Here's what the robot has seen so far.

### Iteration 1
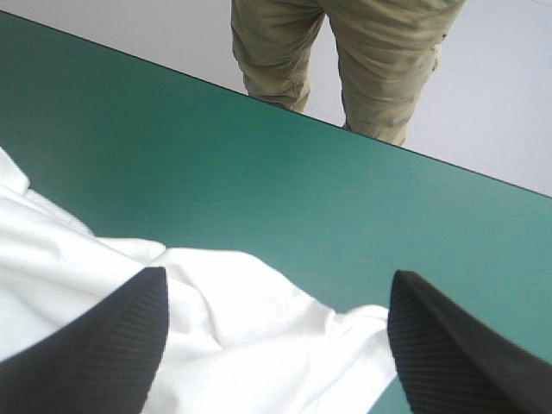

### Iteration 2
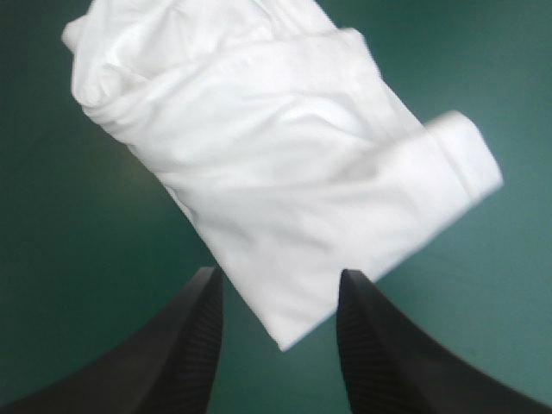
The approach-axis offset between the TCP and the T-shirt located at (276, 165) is 17 cm.

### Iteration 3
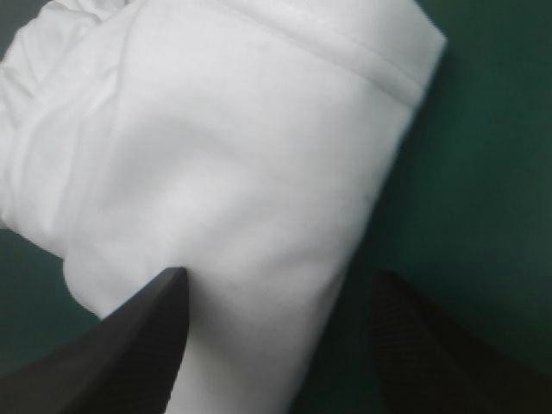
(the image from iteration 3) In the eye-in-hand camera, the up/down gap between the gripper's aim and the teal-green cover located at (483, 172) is 4 cm up.
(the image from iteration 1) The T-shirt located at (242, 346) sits 19 cm from the gripper's fingertips.
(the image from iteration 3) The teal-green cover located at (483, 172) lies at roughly 11 cm from the camera.
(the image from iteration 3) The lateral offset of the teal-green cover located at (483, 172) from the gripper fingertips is 5 cm right.
